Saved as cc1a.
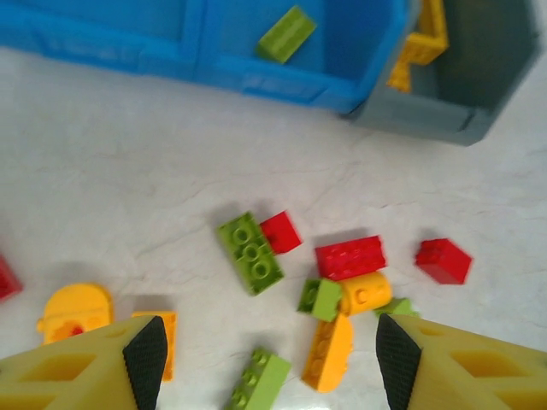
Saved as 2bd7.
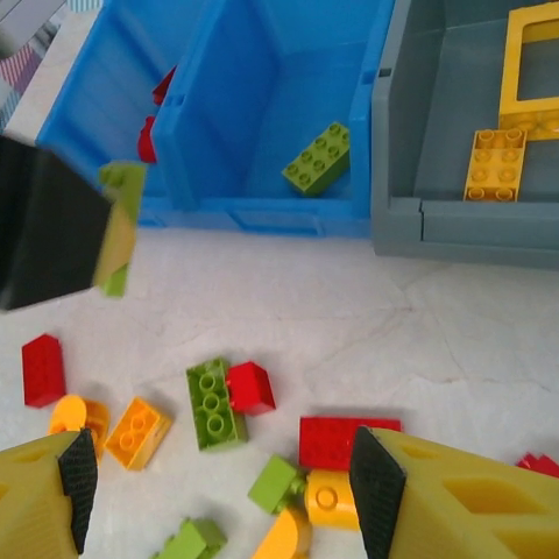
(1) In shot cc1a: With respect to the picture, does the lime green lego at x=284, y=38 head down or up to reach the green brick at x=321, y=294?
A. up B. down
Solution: B. down
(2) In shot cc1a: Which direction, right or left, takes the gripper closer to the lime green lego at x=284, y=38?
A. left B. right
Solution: B. right
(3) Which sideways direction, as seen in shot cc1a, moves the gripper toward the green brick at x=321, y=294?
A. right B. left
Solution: A. right
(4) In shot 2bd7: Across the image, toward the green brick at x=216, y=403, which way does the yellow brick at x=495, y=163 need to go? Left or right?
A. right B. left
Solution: B. left
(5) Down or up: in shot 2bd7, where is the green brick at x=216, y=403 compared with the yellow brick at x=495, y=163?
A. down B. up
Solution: A. down
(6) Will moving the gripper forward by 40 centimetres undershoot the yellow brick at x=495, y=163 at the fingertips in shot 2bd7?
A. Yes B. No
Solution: B. No
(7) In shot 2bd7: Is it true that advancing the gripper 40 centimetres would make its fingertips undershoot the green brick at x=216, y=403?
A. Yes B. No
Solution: B. No
